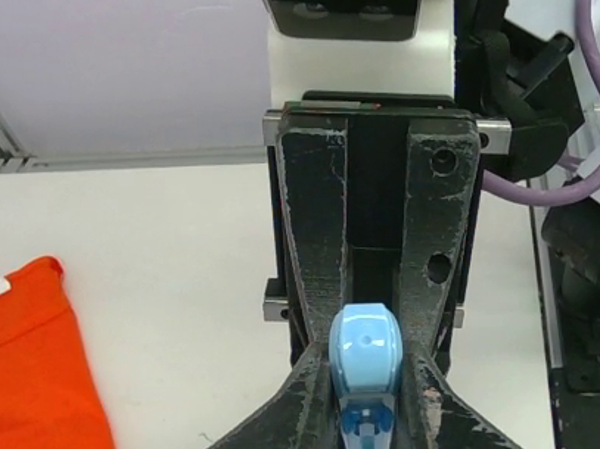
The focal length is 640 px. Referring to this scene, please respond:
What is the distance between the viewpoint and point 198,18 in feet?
2.566

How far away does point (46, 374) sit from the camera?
640 millimetres

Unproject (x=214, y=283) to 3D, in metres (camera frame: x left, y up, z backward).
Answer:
(0.089, -0.064, -0.698)

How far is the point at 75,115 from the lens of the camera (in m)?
0.922

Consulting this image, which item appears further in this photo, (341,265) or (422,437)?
(341,265)

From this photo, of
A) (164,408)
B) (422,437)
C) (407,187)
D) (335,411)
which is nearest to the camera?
(422,437)

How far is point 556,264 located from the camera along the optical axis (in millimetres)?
617

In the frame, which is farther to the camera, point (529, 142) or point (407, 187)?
point (529, 142)

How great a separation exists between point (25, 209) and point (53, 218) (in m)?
0.048

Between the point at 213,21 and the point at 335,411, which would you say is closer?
the point at 335,411

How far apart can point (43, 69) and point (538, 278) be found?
26.26 inches

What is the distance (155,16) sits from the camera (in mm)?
789

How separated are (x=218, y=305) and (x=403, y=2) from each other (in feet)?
1.773

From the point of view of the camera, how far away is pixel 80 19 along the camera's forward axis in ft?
2.649

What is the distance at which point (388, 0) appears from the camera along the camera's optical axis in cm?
16.8

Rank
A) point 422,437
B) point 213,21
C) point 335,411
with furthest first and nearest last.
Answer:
point 213,21
point 335,411
point 422,437

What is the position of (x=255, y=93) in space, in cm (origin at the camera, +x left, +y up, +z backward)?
(5.3, 16.8, -84.8)

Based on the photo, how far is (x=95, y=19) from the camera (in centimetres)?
80.4

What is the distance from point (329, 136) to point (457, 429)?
0.373 ft

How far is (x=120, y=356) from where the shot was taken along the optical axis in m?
0.657

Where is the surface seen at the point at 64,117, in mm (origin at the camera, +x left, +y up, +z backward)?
(318, 145, -925)

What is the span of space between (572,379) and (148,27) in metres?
0.620

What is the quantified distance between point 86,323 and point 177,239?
136 millimetres
